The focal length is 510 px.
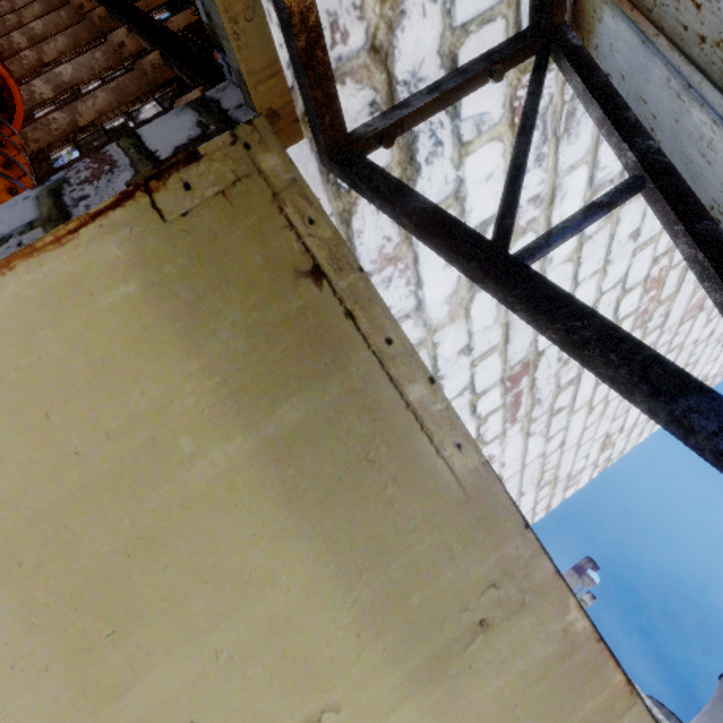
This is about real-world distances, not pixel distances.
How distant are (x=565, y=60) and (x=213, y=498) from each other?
5.33ft

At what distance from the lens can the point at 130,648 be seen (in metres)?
1.23

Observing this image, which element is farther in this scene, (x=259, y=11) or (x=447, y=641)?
(x=447, y=641)

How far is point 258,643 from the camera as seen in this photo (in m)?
1.30

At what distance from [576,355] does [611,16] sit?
1.00 m

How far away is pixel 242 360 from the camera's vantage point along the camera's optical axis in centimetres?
129

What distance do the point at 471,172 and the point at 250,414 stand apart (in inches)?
53.1

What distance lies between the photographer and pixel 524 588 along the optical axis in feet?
4.73

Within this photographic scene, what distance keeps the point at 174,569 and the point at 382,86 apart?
58.8 inches

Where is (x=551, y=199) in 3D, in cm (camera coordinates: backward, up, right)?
(-244, 78, 89)

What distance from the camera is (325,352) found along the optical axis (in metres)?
1.34

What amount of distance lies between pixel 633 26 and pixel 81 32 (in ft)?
92.5

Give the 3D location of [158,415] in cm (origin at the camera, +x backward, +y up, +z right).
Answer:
(-125, -14, -52)

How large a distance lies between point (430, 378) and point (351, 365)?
217 mm

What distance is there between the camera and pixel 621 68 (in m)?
1.36

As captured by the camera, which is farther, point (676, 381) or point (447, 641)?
point (447, 641)

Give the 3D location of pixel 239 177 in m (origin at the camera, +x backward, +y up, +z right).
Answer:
(-1.29, 0.50, -0.33)

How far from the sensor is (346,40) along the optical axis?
53.5 inches

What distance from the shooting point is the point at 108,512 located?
1.22m

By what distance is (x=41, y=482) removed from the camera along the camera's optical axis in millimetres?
1189

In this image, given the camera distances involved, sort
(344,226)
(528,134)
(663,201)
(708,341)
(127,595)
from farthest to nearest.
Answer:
(708,341) > (344,226) > (528,134) > (127,595) > (663,201)

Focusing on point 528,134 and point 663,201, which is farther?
point 528,134

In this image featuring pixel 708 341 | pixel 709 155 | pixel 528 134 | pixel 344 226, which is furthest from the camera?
pixel 708 341
